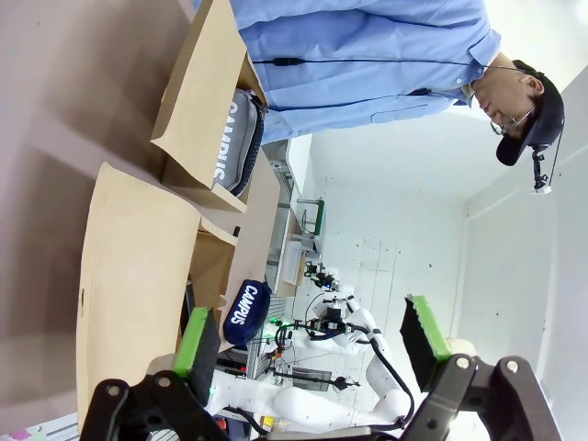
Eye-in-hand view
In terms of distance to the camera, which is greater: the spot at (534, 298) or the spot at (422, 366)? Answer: the spot at (534, 298)
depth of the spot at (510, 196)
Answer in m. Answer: 2.8 metres
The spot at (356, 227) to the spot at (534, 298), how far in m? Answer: 2.0 metres
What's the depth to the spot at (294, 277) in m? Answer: 2.5 metres
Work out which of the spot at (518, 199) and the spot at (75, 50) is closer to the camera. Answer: the spot at (75, 50)
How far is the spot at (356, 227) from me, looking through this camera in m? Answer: 3.7 metres
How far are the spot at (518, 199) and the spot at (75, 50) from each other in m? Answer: 3.4 metres
